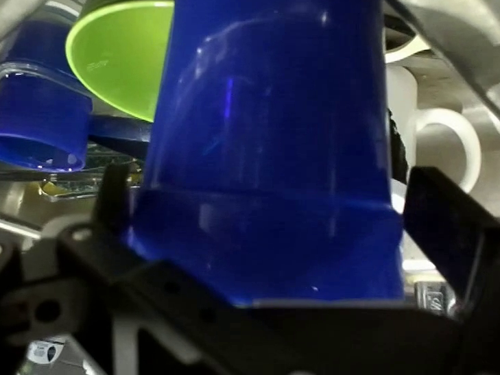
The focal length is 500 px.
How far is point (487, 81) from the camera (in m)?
0.156
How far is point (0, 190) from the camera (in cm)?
50.2
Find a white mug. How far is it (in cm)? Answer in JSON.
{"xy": [413, 118], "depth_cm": 35.0}
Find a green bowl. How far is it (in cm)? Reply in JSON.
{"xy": [118, 36], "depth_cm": 28.8}
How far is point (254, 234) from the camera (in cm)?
12.5
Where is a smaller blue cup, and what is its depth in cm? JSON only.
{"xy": [33, 136], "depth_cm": 32.7}
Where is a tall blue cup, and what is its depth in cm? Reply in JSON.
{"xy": [265, 212], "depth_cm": 12.6}
